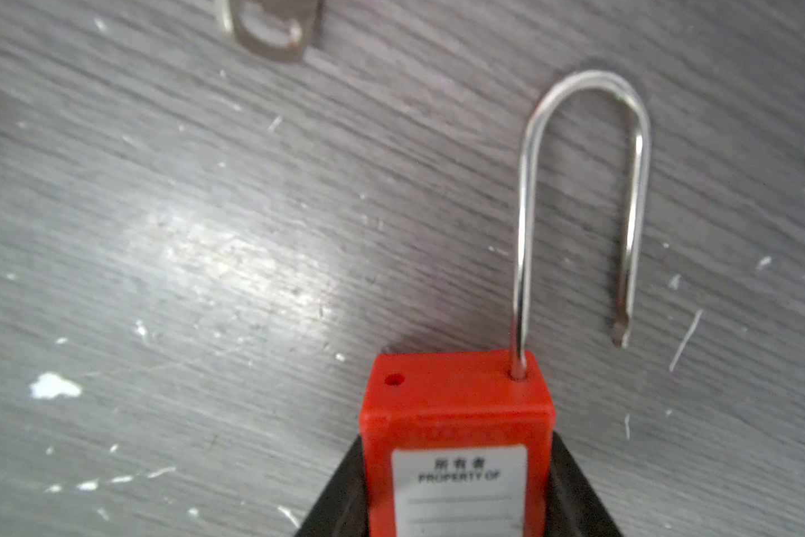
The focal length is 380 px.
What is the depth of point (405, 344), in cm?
9.1
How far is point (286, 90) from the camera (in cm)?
7.4
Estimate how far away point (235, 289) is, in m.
0.085
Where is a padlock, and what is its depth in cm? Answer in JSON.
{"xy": [457, 420], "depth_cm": 7.4}
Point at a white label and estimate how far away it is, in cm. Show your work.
Position in the image: (460, 490)
Edge pixels: (395, 509), (524, 504)
Span in the image = sqrt((524 - 395)^2 + (509 - 504)^2) = 129 px
Real span ≈ 2.7 cm
Distance = focal length * real span / span in the image = 380 * 2.7 / 129 = 8.0 cm
